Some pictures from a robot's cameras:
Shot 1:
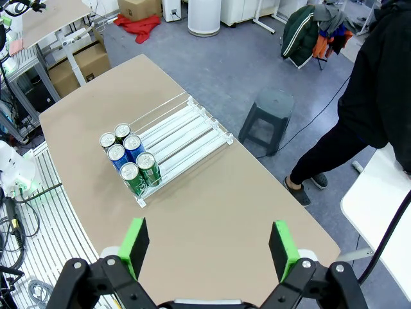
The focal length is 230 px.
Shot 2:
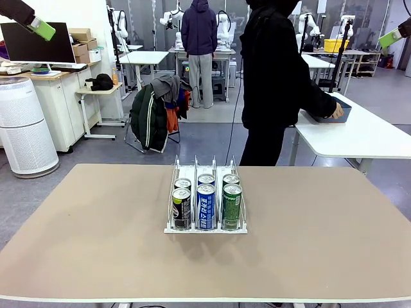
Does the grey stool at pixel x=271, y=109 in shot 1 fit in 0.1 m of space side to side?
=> no
